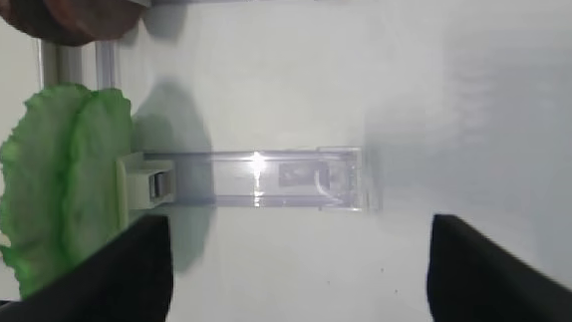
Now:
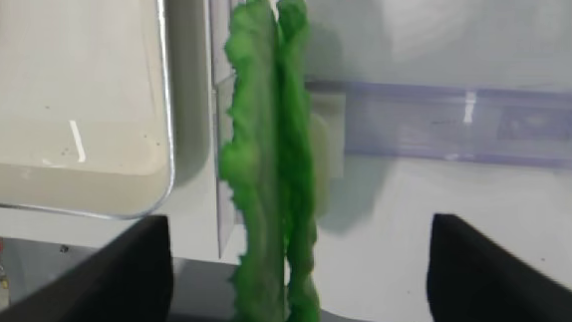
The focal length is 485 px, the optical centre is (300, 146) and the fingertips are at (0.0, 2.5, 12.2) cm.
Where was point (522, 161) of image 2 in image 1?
[298, 202]
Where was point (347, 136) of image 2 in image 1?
[179, 191]
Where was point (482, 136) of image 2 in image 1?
[269, 185]
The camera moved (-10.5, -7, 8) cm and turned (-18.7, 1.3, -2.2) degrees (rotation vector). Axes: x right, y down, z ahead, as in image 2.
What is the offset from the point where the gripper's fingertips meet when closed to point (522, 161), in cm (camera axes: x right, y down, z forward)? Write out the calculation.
Same point in image 1: (298, 202)
Lens distortion: small
With the camera's turn undone = (298, 202) rotated by (18.7, -1.3, 2.2) degrees = (288, 42)
Disparity in x = 288 - 522 = -234 px
Pixels from centre = 288 - 300 = -12 px
Depth = (focal length * move right - pixels from centre * move ahead) / disparity = (485 * (-10.5) - (-12) * 8) / (-234) = (-5092.5 - (-96)) / (-234) = -4996.5 / (-234) = 21.4 cm
Right of the camera = (x - centre x) * depth / focal length = (522 - 300) * 21.4 / 485 = 9.8 cm
Down from the camera = (y - centre y) * depth / focal length = (161 - 146) * 21.4 / 485 = 0.7 cm
From the fingertips = (right, down, depth) - fingertips = (9.8, 0.7, 21.4) - (0.0, 2.5, 12.2) = (9.8, -1.8, 9.2) cm
Would the fingertips close on that exact spot? no
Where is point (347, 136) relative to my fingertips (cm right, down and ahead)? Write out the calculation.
Same point in image 1: (179, 191)
Lens distortion: small
With the camera's turn undone = (179, 191) rotated by (18.7, -1.3, 2.2) degrees = (165, 25)
Disparity in x = 165 - 347 = -182 px
Pixels from centre = 165 - 300 = -135 px
Depth = (focal length * move right - pixels from centre * move ahead) / disparity = (485 * (-10.5) - (-135) * 8) / (-182) = (-5092.5 - (-1080)) / (-182) = -4012.5 / (-182) = 22.0 cm
Right of the camera = (x - centre x) * depth / focal length = (347 - 300) * 22.0 / 485 = 2.1 cm
Down from the camera = (y - centre y) * depth / focal length = (136 - 146) * 22.0 / 485 = -0.5 cm
From the fingertips = (right, down, depth) - fingertips = (2.1, -0.5, 22.0) - (0.0, 2.5, 12.2) = (2.1, -3.0, 9.8) cm
Would the fingertips close on that exact spot? no
